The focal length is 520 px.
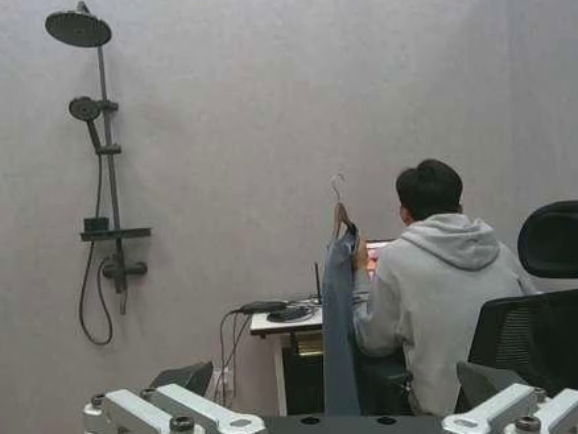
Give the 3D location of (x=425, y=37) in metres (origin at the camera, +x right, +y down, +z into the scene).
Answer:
(0.616, -0.803, 2.351)

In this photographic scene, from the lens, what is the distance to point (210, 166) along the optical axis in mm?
2319

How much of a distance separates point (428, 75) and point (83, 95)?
1512 millimetres

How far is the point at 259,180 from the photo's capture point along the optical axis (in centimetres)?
232.9

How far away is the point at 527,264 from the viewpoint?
1.036 meters

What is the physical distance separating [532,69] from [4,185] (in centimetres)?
229.9

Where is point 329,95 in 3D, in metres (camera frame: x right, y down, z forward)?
(0.183, -0.537, 2.337)

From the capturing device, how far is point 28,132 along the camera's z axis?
2.284 metres

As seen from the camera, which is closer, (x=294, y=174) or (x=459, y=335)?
(x=459, y=335)

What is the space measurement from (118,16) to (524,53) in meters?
1.751

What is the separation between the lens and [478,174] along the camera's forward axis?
2.373m

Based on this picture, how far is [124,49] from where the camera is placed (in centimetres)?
229.6

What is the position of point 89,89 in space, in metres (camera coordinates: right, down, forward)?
(-0.852, -0.545, 2.291)

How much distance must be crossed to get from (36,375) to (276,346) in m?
1.107

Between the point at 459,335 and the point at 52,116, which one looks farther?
the point at 52,116

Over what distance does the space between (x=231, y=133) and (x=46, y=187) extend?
0.831m

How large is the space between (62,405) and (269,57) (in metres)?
1.803

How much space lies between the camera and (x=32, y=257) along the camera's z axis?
7.510 feet

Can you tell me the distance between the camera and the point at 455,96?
2.362m

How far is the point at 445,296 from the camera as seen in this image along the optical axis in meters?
1.282
